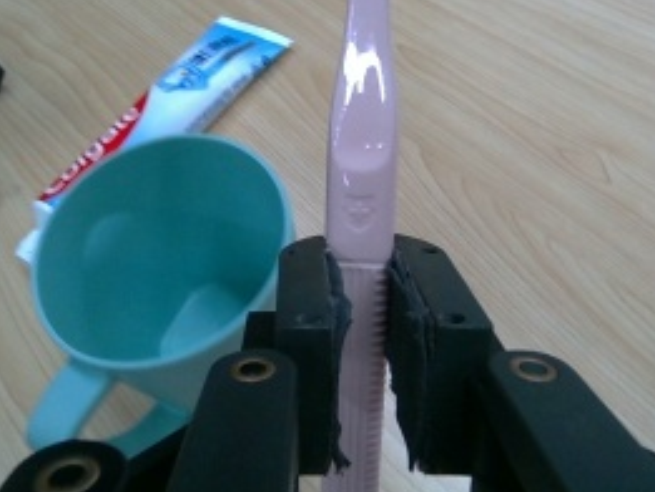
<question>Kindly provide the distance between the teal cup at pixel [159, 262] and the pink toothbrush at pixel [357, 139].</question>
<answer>16 cm.</answer>
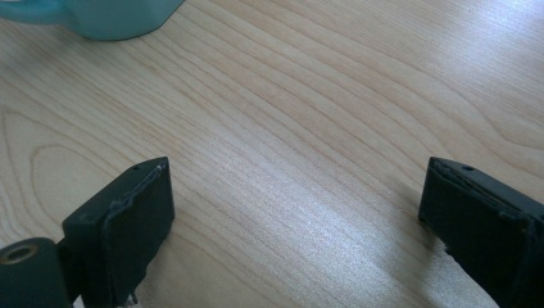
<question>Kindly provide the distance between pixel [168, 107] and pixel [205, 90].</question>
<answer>2 cm.</answer>
